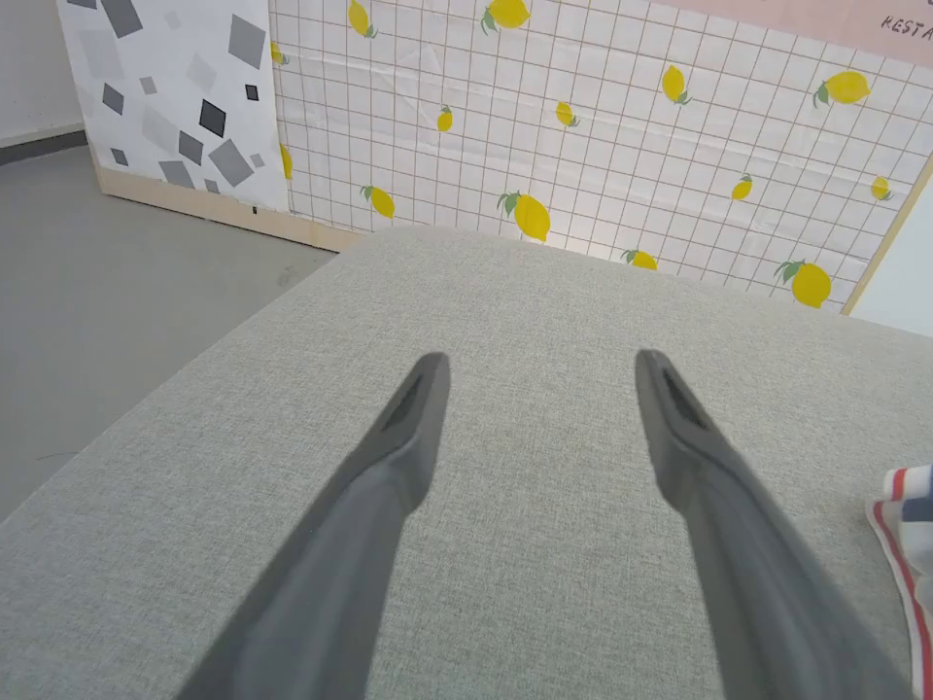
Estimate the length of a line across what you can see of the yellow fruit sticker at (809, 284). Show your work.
Physical size ~ 11.6 cm
Opposite edges: (786, 261), (825, 300)
Apparent size = sqrt((825 - 786)**2 + (300 - 261)**2) = 55 px
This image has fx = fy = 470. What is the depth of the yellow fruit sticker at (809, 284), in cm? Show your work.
Depth = focal length * physical size / apparent size = 470 * 11.6 / 55 = 99.1 cm
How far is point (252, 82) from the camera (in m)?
0.95
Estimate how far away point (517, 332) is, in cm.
34.5
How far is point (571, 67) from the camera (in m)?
0.83
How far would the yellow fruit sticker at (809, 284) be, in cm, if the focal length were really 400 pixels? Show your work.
Depth = focal length * physical size / apparent size = 400 * 11.6 / 55 = 84.4 cm
